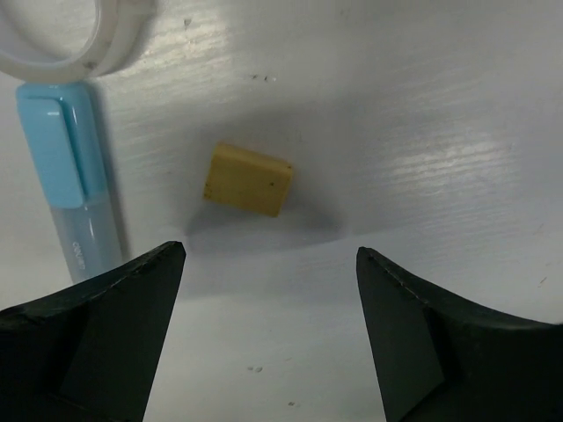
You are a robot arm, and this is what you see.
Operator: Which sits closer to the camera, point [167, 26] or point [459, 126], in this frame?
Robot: point [167, 26]
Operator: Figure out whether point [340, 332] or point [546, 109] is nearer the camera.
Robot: point [546, 109]
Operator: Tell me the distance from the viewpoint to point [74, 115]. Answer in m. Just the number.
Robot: 0.121
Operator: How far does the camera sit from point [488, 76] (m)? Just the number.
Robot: 0.132
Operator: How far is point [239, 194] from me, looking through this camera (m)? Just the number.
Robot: 0.138
